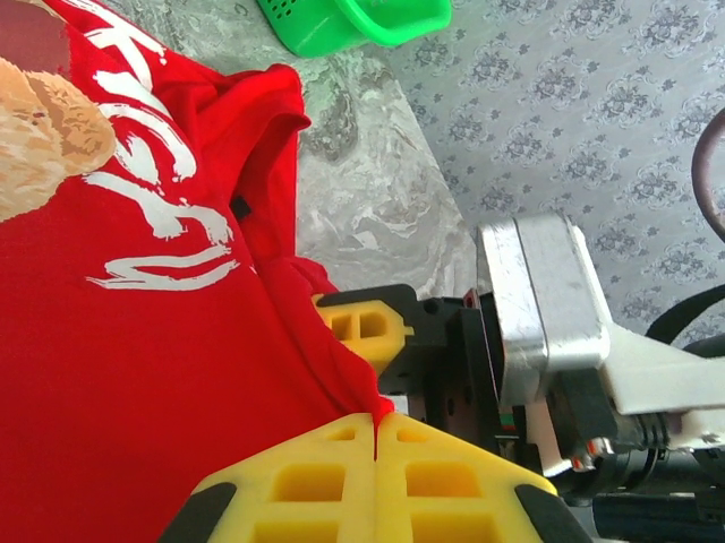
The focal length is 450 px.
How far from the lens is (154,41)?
0.875 ft

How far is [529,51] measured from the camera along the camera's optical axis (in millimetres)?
563

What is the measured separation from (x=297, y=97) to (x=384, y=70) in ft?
0.89

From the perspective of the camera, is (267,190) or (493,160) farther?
(493,160)

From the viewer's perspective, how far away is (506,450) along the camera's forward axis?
5.55 inches

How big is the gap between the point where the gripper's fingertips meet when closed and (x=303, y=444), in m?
0.02

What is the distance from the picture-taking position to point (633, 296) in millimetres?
642

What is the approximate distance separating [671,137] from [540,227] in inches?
21.93

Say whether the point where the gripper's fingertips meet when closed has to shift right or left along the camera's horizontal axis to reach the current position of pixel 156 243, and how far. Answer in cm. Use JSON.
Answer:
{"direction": "left", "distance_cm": 9.5}

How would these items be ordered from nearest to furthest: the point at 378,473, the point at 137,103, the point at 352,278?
the point at 378,473 < the point at 137,103 < the point at 352,278

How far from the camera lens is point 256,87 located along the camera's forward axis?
0.31m

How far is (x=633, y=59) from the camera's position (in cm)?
51.8

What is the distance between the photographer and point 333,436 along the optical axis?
0.263 feet

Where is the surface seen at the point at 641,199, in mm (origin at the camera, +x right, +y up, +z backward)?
(361, 96, -581)

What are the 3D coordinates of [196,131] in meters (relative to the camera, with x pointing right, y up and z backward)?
(-0.104, 0.085, -0.268)

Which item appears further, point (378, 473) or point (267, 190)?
point (267, 190)

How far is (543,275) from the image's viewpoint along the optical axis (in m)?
0.11

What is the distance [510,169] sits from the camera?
2.103 feet

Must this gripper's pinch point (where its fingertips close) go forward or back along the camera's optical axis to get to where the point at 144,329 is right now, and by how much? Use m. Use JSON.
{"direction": "forward", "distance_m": 0.088}

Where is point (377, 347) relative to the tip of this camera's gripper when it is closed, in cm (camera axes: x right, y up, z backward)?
(0.2, 0.8, -6.8)

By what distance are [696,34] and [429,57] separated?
309 mm

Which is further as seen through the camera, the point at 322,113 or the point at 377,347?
the point at 322,113

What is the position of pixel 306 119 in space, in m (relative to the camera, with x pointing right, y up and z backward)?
(-0.044, 0.109, -0.316)

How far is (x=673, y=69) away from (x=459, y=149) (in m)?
0.27

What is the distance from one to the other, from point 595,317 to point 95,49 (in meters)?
0.24

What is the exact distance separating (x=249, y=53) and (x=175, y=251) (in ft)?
0.84

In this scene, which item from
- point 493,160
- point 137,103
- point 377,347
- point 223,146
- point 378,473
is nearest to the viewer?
point 378,473
